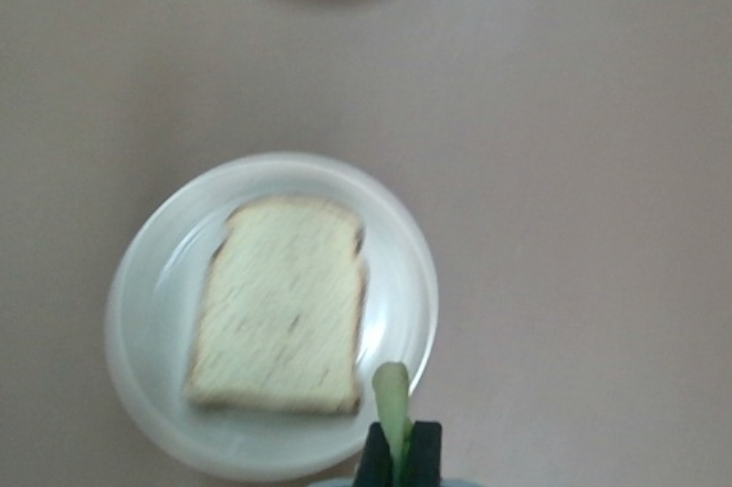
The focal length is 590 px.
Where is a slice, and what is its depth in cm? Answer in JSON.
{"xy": [288, 274], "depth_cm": 37.5}
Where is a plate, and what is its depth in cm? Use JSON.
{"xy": [156, 292], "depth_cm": 37.0}
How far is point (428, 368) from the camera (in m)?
0.394
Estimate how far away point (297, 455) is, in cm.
35.6
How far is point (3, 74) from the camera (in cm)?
40.3
